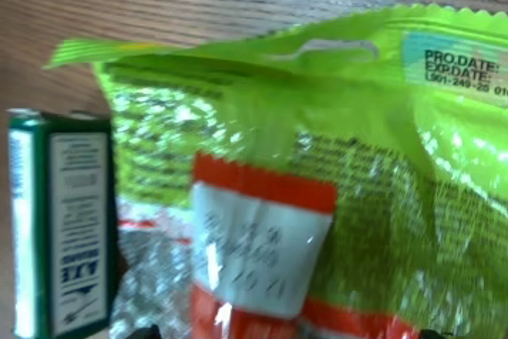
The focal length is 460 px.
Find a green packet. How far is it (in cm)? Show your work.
Position in the image: (454, 110)
Edge pixels: (339, 306), (378, 10)
Size in the image = √((378 - 339)² + (306 - 10)²) = 299 px
True size ≈ 6.7 cm
Depth = focal length × true size / size in the image = 460 × 6.7 / 299 = 10.3 cm
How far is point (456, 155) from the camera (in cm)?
9.7
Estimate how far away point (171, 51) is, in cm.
11.9
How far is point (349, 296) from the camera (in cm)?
10.9
